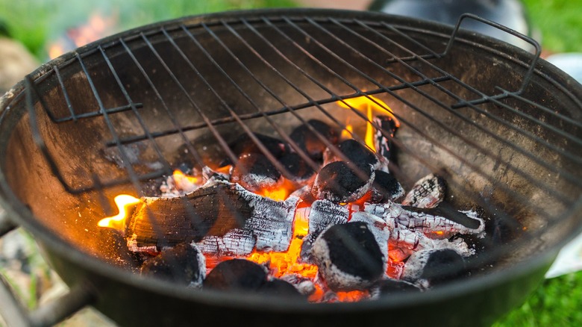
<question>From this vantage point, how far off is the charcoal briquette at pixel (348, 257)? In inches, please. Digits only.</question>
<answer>25.5</answer>
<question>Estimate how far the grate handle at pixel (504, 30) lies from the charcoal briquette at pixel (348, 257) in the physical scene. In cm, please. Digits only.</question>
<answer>27.8</answer>
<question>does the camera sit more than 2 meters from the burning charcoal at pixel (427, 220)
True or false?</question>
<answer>false</answer>
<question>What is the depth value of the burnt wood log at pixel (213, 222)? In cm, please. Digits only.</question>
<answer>72.0</answer>
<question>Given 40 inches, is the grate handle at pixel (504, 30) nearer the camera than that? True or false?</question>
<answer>true</answer>
